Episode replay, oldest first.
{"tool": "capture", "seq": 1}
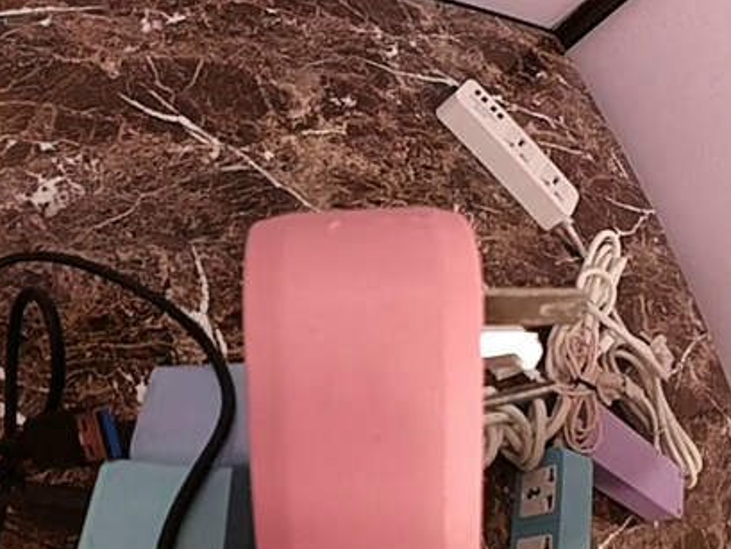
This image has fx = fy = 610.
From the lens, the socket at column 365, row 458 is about 2.9 inches away.
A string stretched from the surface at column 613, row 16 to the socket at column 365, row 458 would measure 37.0 inches.
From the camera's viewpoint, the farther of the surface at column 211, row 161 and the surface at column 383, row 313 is the surface at column 211, row 161.
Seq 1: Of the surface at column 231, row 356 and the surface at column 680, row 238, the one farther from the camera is the surface at column 680, row 238.
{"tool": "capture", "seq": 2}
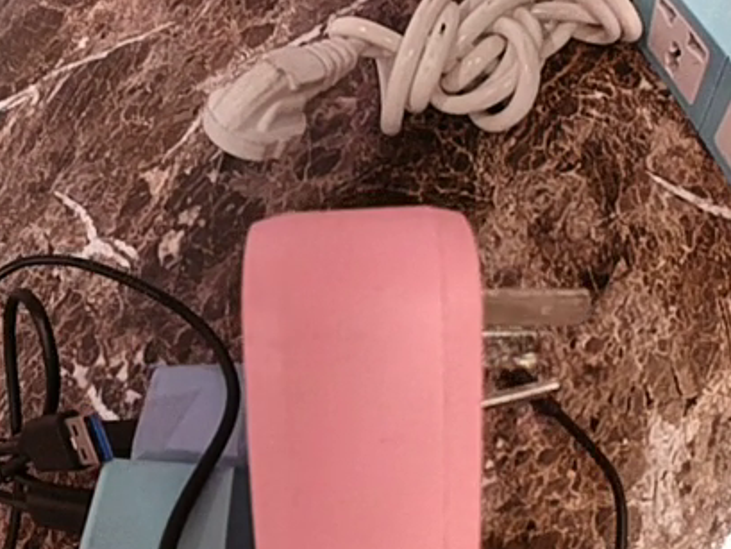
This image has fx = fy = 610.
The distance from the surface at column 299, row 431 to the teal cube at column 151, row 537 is 2.6 inches.
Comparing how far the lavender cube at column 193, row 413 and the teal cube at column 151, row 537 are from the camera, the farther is the lavender cube.
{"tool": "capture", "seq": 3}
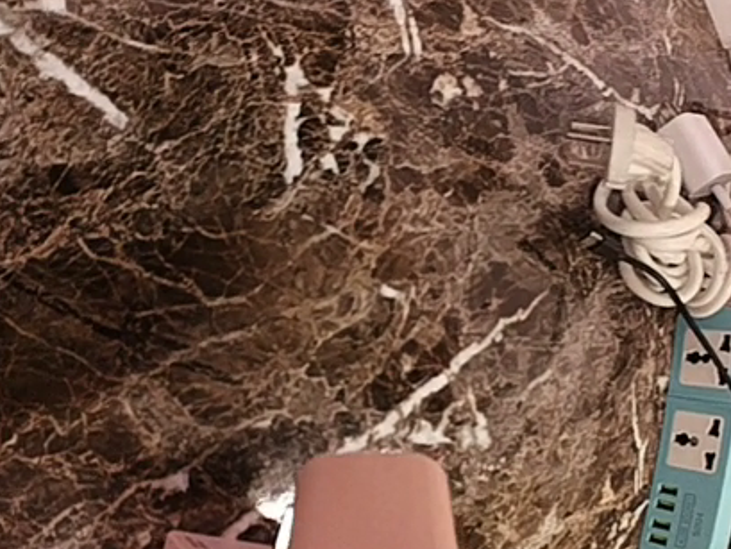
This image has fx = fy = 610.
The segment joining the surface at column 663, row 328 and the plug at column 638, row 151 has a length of 6.5 inches.
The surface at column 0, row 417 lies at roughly 5.3 inches from the camera.
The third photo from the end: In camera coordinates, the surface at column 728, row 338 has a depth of 29.3 inches.
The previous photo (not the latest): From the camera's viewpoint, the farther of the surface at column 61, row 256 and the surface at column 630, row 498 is the surface at column 61, row 256.
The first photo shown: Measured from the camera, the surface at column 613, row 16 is 32.5 inches away.
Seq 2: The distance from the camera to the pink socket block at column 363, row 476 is 2.9 inches.
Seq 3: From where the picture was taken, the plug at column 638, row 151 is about 8.2 inches away.
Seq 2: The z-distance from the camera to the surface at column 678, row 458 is 6.9 inches.
